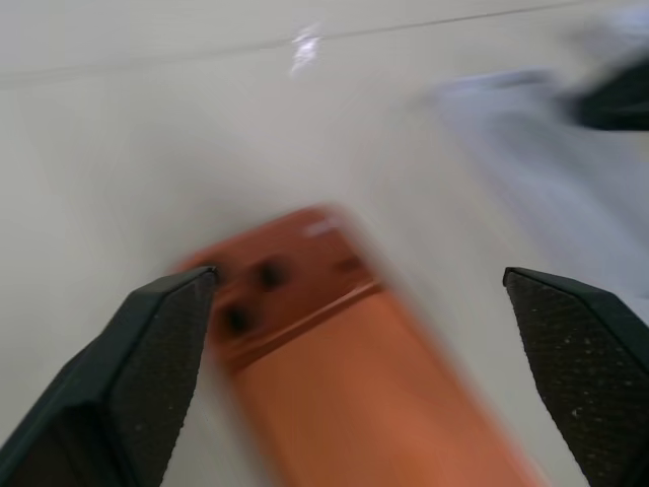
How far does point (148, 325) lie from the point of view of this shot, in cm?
It's 6.6cm away.

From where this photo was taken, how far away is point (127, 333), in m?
It's about 0.064m away.

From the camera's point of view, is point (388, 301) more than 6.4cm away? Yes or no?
yes

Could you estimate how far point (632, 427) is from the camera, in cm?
6.2cm, roughly.

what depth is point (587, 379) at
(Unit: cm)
I'd say 6.9cm.

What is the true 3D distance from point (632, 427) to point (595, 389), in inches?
I get 0.3in.

